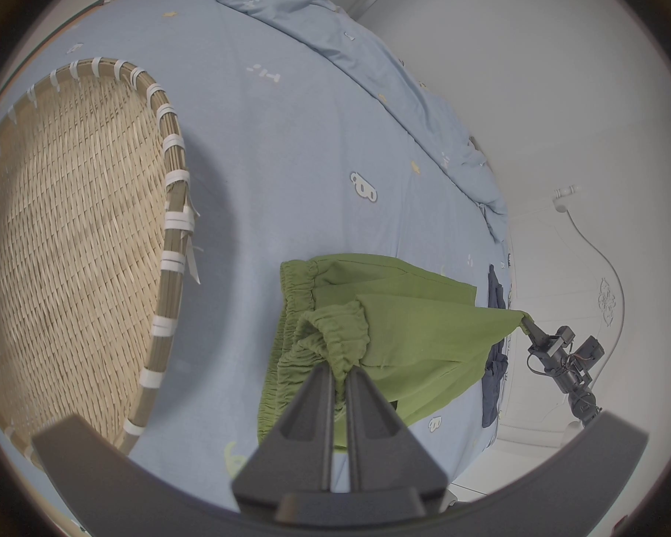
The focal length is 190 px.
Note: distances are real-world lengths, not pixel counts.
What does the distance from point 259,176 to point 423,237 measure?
286 millimetres

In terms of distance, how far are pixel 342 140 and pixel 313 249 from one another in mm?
179

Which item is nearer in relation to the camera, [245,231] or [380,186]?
[245,231]

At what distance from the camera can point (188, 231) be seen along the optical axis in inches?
3.10

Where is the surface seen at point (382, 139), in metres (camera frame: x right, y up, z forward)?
(0.087, 0.241, 0.309)

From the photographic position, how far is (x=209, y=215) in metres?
0.14

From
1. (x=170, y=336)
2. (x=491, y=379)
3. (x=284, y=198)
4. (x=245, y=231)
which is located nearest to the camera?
(x=170, y=336)

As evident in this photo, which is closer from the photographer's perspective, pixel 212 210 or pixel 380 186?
pixel 212 210

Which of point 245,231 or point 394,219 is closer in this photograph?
point 245,231

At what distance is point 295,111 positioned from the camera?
0.21 m

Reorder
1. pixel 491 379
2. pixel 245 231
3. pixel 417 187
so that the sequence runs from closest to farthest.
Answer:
pixel 245 231
pixel 417 187
pixel 491 379

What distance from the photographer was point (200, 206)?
0.14 metres

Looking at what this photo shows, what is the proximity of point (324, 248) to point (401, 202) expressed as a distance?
0.593 ft

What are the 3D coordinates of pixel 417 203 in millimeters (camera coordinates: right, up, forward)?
(155, 123, 334)

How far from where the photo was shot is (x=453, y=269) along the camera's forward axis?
0.39 m

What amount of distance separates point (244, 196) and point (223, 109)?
0.12 metres

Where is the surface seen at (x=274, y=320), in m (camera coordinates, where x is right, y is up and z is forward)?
(-0.055, -0.047, 0.164)

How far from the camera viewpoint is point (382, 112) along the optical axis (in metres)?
0.33

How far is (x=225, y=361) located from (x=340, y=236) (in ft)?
0.56

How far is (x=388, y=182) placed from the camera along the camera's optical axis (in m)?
0.29

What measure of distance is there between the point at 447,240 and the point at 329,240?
0.32 m

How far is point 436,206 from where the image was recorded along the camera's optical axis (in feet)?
1.27

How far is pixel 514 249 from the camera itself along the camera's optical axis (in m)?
0.91
